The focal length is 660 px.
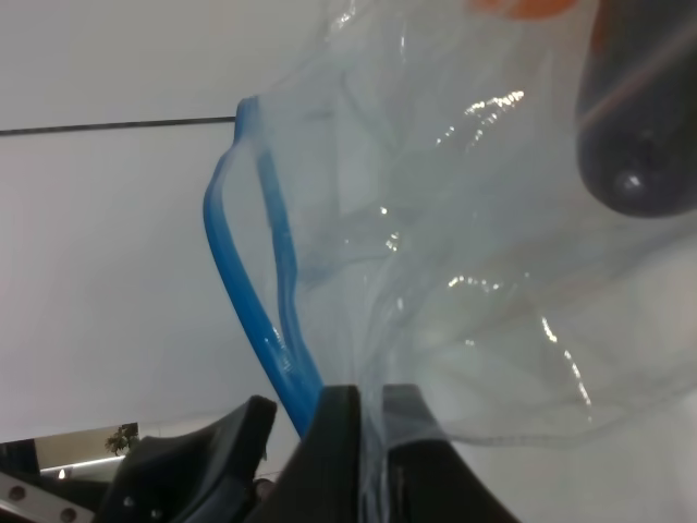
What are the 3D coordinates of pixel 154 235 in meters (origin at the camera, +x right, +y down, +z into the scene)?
(-0.199, -0.027, 0.673)

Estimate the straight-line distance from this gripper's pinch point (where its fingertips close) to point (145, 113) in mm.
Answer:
581

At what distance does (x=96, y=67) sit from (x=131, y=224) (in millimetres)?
152

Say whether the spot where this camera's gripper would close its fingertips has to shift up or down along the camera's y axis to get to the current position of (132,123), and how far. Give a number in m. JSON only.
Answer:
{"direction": "up", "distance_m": 0.164}

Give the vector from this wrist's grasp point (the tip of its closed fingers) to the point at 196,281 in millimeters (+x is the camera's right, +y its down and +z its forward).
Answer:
(-162, -10, 566)

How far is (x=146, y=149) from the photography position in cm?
65.3

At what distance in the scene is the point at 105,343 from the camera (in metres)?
0.682

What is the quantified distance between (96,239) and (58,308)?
79mm

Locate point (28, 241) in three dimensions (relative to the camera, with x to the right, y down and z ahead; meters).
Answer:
(-0.315, -0.021, 0.656)

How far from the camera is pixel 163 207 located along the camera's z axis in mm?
668

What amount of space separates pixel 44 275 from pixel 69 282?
24 millimetres

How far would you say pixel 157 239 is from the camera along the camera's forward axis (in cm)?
67.4

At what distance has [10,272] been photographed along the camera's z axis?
65.4cm

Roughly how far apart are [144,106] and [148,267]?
16.0cm

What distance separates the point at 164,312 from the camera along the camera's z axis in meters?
0.687

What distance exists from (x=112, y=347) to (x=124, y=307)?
0.141 feet

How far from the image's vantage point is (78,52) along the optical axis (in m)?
0.605

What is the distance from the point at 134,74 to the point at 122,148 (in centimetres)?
7.3

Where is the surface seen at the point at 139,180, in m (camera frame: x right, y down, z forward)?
(-0.208, -0.081, 0.659)

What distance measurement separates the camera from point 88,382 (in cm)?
68.6

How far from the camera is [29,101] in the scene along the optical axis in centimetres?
62.5
